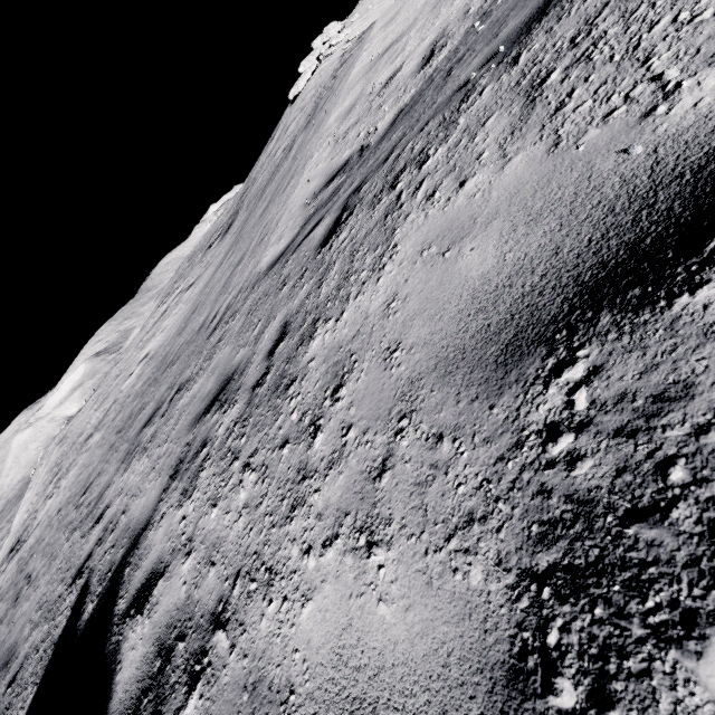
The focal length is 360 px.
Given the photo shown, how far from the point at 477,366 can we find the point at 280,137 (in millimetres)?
23687

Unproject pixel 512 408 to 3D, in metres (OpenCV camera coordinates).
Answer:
(0.49, 0.16, 1.13)

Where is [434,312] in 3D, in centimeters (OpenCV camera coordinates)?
(36, -21, 168)

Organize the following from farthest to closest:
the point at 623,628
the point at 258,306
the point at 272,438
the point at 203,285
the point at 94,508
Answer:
1. the point at 203,285
2. the point at 94,508
3. the point at 258,306
4. the point at 272,438
5. the point at 623,628

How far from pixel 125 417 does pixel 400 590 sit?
12667 mm

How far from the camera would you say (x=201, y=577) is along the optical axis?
2258mm

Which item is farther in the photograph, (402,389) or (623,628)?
(402,389)

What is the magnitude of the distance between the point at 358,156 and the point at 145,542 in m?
5.83

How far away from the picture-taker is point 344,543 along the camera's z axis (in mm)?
1426

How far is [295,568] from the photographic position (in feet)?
5.21

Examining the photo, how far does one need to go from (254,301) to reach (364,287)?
3254 millimetres

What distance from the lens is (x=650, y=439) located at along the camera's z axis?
2.70 feet

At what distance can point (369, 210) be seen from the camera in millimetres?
3102

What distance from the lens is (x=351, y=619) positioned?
1.23 metres

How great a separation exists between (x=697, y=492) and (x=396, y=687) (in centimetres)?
92

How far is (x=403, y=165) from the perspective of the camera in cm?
296

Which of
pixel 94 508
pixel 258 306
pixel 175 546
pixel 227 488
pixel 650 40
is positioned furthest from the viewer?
pixel 94 508

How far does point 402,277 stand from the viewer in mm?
2061

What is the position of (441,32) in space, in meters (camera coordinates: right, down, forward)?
(1.38, -5.30, 5.84)

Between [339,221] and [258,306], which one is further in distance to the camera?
[258,306]

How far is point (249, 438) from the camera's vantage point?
2.72 metres

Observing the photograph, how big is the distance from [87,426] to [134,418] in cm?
1280

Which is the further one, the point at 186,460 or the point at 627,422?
the point at 186,460
